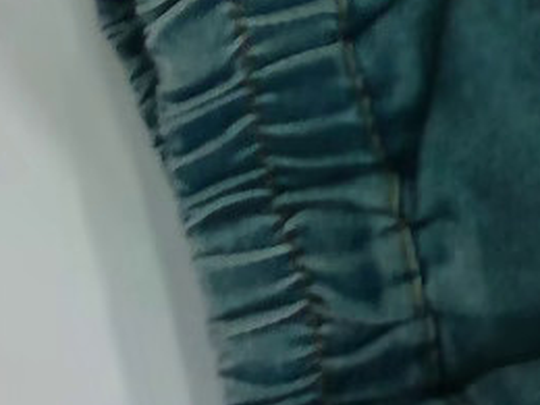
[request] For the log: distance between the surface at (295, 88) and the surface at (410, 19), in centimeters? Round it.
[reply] 3
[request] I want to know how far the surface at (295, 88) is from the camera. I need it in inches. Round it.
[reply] 9
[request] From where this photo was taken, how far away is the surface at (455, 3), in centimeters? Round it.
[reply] 25
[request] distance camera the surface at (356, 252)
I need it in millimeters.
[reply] 235
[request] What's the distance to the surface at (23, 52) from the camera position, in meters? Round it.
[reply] 0.24
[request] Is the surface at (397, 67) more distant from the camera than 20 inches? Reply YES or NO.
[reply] NO
